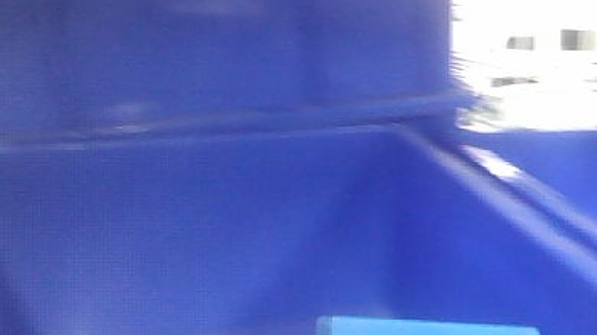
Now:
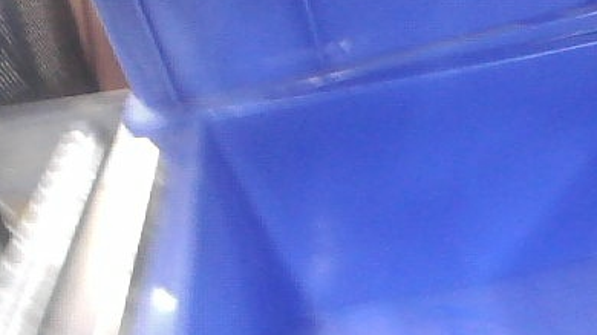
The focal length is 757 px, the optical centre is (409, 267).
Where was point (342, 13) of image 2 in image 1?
[94, 82]
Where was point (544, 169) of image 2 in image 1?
[275, 232]
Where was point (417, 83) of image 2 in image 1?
[159, 147]
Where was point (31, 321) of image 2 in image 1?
out of view
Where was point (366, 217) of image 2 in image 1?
[107, 263]
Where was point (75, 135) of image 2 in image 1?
out of view
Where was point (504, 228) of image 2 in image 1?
[240, 283]
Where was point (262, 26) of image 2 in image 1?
[17, 85]
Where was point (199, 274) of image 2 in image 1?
out of view
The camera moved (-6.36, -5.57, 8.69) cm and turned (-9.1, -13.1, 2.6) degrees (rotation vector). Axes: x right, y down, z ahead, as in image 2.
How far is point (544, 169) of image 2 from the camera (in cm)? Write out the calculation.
Match in image 1: (275, 232)
Lens distortion: small
Without the rotation = (275, 232) rotated by (9.1, 13.1, -2.6) degrees = (445, 113)
Disparity in x = 445 − 544 = -99 px
Pixels from centre = 445 − 409 = 36 px
Depth = (focal length × move right − pixels from centre × move ahead) / disparity = (757 × (-6.36) − 36 × 8.69) / (-99) = (-4814.52 − 312.84) / (-99) = -5127.36 / (-99) = 51.8 cm
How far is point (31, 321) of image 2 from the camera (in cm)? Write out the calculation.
Match in image 1: out of view, so can't triangulate
Depth by eye ≈ 64.4 cm
